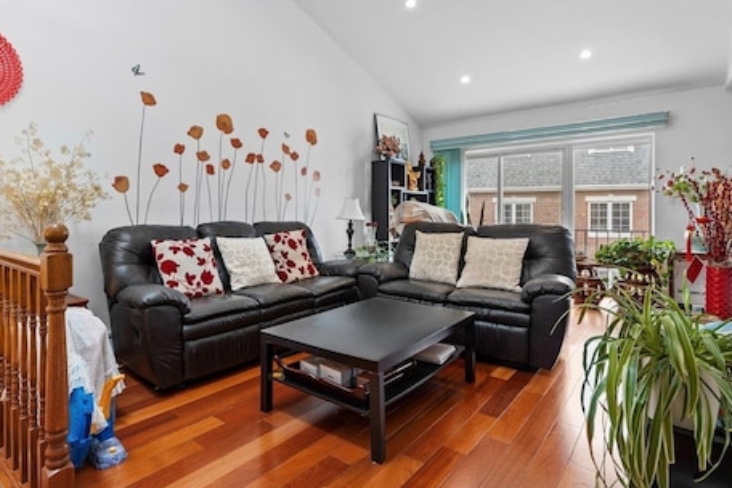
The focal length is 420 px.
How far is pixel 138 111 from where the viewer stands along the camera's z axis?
2.96m

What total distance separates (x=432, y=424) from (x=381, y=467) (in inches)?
18.2

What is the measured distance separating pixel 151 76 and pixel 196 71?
1.35 feet

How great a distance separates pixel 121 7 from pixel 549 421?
3779 mm

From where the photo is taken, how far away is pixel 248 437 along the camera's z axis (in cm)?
203

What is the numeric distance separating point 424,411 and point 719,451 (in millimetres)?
1368

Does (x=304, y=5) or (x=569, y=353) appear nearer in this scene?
(x=569, y=353)

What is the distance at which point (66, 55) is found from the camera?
2517 mm

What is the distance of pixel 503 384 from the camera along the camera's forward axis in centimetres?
276

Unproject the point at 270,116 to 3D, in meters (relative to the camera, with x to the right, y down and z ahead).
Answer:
(-0.96, -1.27, 4.00)

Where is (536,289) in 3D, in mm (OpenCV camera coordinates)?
(1064, 275, 2853)

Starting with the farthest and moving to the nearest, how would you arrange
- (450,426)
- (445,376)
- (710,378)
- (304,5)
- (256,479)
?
(304,5) → (445,376) → (450,426) → (256,479) → (710,378)

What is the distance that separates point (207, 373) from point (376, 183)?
3.36 m

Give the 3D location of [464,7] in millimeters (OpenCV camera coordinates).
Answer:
(913, -2246, 3928)

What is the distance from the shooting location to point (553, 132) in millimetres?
5443

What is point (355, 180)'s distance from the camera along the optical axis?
5.19 meters

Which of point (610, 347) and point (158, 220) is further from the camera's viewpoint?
point (158, 220)

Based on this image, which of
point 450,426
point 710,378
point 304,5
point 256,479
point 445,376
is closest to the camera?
point 710,378

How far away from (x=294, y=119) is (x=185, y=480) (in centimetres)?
342

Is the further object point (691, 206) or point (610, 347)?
point (691, 206)

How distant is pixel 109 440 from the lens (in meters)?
1.85

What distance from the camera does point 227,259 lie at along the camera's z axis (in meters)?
3.19

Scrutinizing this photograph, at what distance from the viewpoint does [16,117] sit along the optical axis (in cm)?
231
